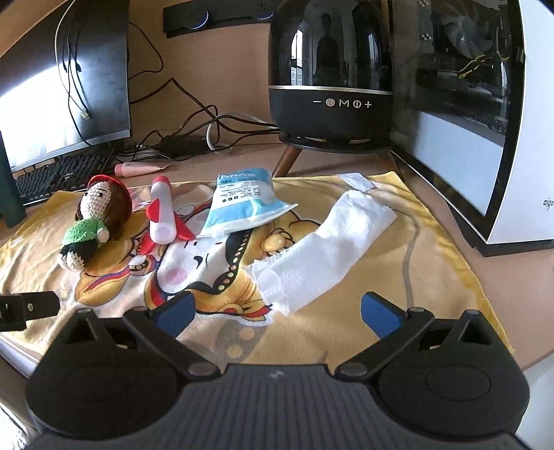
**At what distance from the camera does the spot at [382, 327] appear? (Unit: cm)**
About 10cm.

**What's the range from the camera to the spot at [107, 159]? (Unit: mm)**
About 467mm.

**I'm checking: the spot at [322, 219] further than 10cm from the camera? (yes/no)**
Yes.

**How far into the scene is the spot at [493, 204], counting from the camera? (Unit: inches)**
About 8in.

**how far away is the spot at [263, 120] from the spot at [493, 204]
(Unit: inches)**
About 19in.

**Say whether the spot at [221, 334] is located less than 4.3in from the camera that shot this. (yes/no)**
No.

